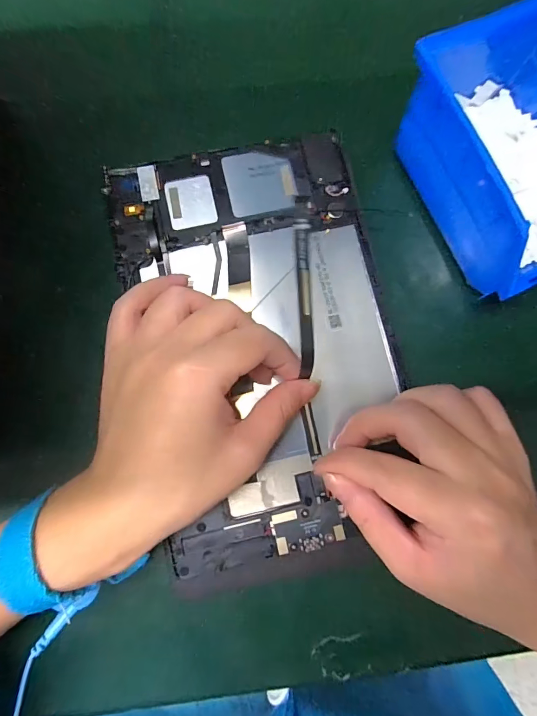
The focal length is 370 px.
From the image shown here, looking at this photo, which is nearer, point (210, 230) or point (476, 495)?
point (476, 495)

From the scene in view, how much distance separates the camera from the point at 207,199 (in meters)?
0.23

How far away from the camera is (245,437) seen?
17.4 centimetres

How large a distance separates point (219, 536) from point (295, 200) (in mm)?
202

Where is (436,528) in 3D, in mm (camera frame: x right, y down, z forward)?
(71, 72, 157)

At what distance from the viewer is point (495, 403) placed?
185 millimetres

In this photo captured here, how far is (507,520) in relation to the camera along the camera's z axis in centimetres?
15.4

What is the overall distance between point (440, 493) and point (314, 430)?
0.241 ft

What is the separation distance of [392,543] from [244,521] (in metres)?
0.08

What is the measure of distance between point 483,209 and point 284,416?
16.3 cm

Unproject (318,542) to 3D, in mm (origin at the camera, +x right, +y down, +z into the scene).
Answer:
(27, 99, 201)

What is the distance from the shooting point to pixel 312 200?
0.23m

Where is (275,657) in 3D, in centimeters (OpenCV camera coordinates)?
(0.4, 17.9, 22.2)

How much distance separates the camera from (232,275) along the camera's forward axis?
22.4cm

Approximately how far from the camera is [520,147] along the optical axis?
0.25 meters

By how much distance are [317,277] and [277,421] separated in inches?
3.76

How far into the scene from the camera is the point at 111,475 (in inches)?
6.48

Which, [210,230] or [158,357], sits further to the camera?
[210,230]

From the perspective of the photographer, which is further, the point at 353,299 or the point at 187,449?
the point at 353,299

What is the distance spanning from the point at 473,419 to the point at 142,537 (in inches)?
6.35

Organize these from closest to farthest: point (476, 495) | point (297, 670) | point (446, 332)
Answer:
1. point (476, 495)
2. point (297, 670)
3. point (446, 332)

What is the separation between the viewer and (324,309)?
8.89 inches

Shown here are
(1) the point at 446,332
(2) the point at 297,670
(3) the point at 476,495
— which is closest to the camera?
(3) the point at 476,495
